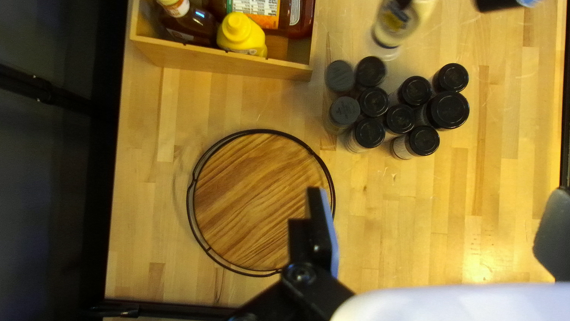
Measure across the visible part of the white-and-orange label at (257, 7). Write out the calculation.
Real span: about 7.9 cm
Edges: (226, 4), (279, 9)
Span in pixels = sqrt((279 - 226)^2 + (9 - 4)^2) = 53 px
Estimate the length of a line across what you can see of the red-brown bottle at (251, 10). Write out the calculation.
Real span: about 16.3 cm
Edges: (211, 9), (314, 14)
Span in pixels = sqrt((314 - 211)^2 + (14 - 9)^2) = 103 px
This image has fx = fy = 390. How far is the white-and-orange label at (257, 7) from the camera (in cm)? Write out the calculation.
Distance = focal length * real span / span in pixels = 390 * 7.9 / 53 = 58.1 cm
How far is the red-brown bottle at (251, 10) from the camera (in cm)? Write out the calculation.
Distance = focal length * real span / span in pixels = 390 * 16.3 / 103 = 61.7 cm
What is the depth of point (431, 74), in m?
0.67
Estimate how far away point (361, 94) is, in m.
0.57
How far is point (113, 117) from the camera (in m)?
0.94
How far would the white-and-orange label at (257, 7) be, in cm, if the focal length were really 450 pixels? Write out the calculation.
Distance = focal length * real span / span in pixels = 450 * 7.9 / 53 = 67.1 cm
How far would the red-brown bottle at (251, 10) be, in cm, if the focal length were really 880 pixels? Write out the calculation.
Distance = focal length * real span / span in pixels = 880 * 16.3 / 103 = 139.3 cm
